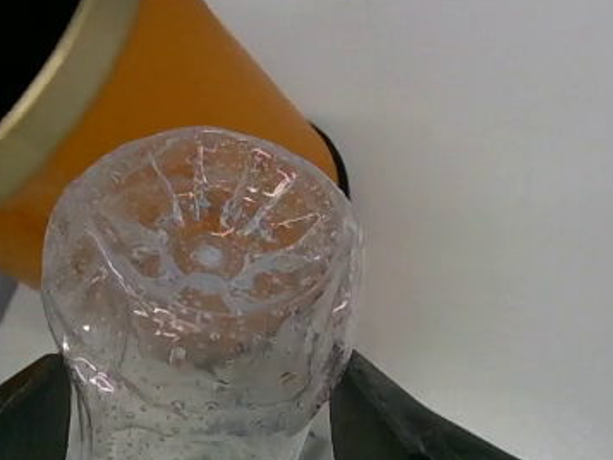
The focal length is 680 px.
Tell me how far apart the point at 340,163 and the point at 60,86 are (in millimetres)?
267

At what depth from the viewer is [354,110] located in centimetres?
55.6

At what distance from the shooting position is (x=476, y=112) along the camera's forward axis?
0.503 m

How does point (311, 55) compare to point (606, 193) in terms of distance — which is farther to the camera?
point (311, 55)

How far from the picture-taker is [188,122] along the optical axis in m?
0.373

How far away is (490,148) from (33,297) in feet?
1.456

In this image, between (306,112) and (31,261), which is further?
(306,112)

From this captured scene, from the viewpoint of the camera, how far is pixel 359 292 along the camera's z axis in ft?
1.563

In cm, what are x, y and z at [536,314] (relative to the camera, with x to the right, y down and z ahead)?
(13.5, 5.1, 41.8)

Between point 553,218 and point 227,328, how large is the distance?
0.358 meters

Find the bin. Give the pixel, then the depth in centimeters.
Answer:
(153, 79), 34.7 centimeters

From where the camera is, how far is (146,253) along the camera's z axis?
5.11 inches

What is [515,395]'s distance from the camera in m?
0.401

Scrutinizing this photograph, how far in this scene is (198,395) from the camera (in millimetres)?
129

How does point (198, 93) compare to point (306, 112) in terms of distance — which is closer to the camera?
point (198, 93)

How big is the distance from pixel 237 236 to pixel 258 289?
1.4 centimetres

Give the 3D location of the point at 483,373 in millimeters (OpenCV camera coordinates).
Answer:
(105, 86, 416)

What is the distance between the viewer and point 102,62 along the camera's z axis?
0.319 metres
